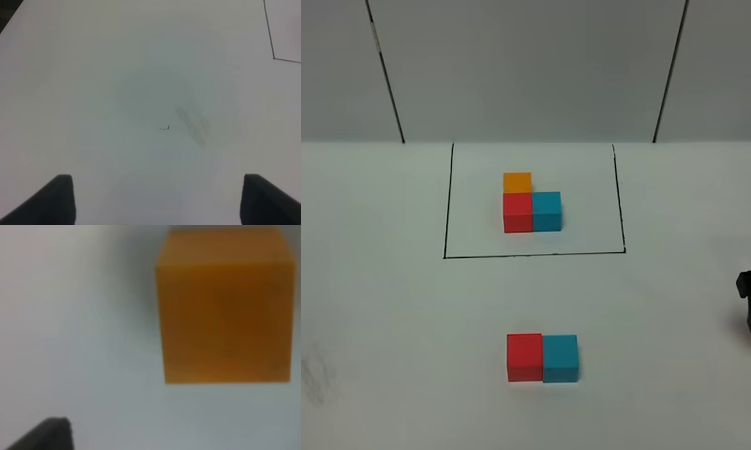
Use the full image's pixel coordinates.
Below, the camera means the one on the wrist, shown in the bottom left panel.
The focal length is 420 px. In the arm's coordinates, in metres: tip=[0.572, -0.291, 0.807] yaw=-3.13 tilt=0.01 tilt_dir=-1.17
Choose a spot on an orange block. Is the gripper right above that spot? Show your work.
Orange block: at (224, 307)
Going straight down, the gripper lands at: (217, 360)
Offset right in the picture ≈ 0.001 m
Offset up in the picture ≈ 0.034 m
Picture right, in the arm's axes = (cos(yaw), sin(yaw)) = (cos(-3.13), sin(-3.13)) = (-1.000, -0.012)
Picture up, in the arm's axes = (-sin(yaw), cos(yaw)) = (0.012, -1.000)
Move = offset right * picture right + offset up * picture up = 0.001 * (-1.000, -0.012) + 0.034 * (0.012, -1.000) = (-0.001, -0.034) m
New position = tip + move = (0.572, -0.291) + (-0.001, -0.034) = (0.571, -0.325) m
Distance to move = sqrt((-0.001)^2 + (-0.034)^2) = 0.034 m
Lined up (within 0.02 m)? 0.034 >= 0.02, so no
